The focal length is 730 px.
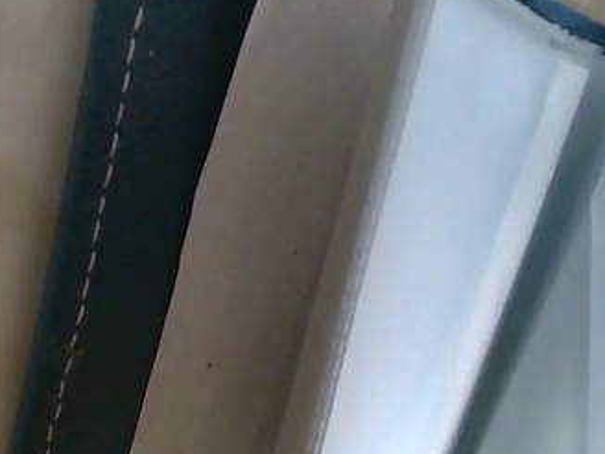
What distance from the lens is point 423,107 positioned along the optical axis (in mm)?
92

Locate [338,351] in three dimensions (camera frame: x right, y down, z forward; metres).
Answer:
(0.004, 0.015, 0.086)

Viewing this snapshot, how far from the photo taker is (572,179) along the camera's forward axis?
121 millimetres

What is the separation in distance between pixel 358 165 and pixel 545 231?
46 mm

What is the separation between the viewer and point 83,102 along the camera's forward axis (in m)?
0.072

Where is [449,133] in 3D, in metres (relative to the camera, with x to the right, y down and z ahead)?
(0.018, -0.011, 0.097)

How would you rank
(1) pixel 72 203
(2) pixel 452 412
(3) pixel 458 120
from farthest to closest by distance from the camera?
(2) pixel 452 412, (3) pixel 458 120, (1) pixel 72 203

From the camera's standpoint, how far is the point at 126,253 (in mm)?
78

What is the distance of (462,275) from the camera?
0.109 m

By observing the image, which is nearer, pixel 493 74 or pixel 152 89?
pixel 152 89

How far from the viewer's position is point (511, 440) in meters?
0.127

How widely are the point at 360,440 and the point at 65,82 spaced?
0.064m

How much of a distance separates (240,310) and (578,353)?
69 millimetres

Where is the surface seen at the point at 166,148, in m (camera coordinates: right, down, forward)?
(-0.015, -0.008, 0.078)

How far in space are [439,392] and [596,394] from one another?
0.038 meters

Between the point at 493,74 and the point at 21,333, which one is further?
the point at 493,74

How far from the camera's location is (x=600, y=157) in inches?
4.78

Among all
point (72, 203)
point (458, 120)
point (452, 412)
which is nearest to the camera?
point (72, 203)

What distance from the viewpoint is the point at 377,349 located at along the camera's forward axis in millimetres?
100

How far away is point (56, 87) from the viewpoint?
0.229ft

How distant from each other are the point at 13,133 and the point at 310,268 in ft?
0.133

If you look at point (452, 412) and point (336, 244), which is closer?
point (336, 244)
